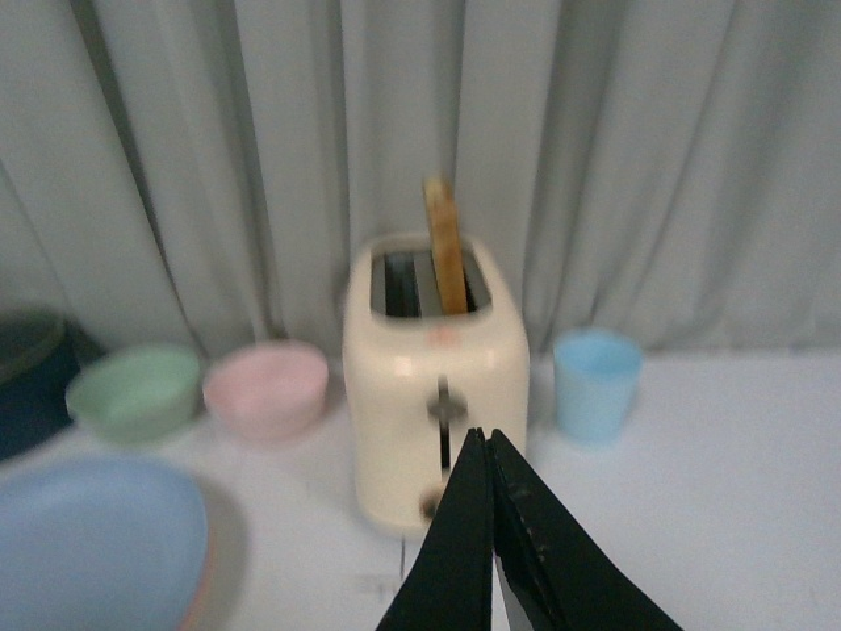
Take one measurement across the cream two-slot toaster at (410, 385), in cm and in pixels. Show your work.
Physical span: about 12.2 cm
Edge pixels: (346, 385), (527, 385)
Span in the image = 527 - 346 = 181 px
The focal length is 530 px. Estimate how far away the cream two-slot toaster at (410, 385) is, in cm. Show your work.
Depth = focal length * physical span / span in the image = 530 * 12.2 / 181 = 35.7 cm
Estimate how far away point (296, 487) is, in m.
0.450
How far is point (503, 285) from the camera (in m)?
0.418
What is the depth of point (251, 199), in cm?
49.5
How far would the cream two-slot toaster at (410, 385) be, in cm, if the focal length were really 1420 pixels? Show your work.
Depth = focal length * physical span / span in the image = 1420 * 12.2 / 181 = 95.7 cm
